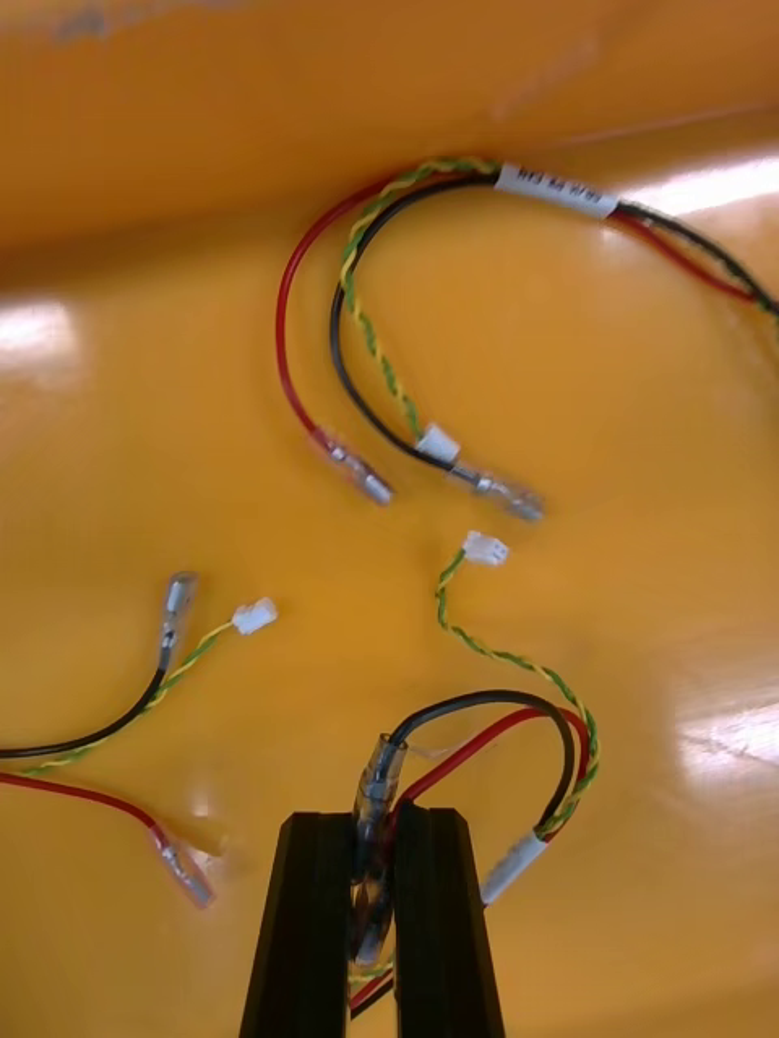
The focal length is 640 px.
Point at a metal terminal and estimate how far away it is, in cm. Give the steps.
Location: (356, 471)
Edge pixels: (331, 445), (389, 502)
Span in the image = √((389 − 331)² + (502 − 445)²) = 81 px
Actual span ≈ 1.7 cm
Distance = focal length × actual span / span in the image = 640 × 1.7 / 81 = 13.4 cm
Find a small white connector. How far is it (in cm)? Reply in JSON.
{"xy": [479, 549], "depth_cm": 14.2}
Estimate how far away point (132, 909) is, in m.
0.162
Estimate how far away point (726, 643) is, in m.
0.153
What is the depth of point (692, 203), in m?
0.129
